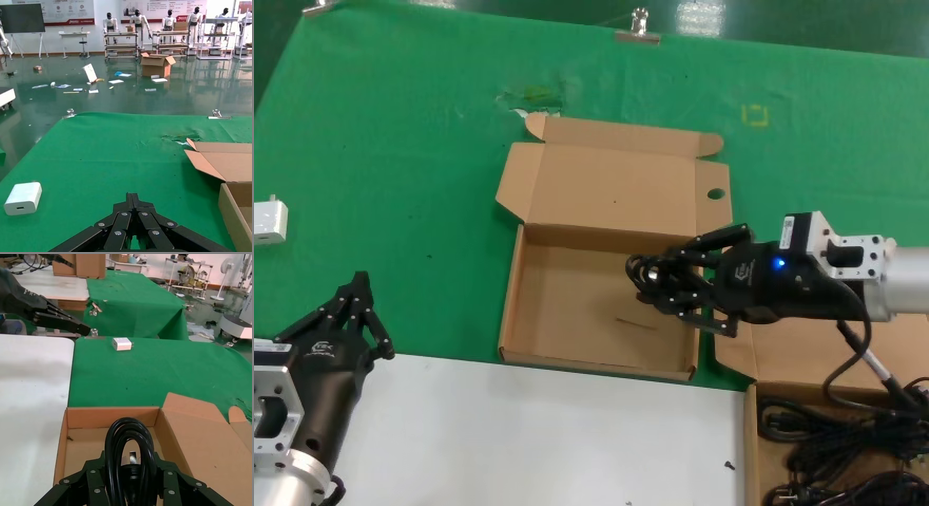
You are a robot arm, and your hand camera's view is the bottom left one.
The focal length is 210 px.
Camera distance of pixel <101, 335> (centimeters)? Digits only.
123.1
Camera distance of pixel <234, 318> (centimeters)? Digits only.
294.5
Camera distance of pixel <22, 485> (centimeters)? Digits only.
29.2
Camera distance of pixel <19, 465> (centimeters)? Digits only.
31.7
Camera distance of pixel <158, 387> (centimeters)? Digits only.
54.5
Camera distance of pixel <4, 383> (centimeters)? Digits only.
47.2
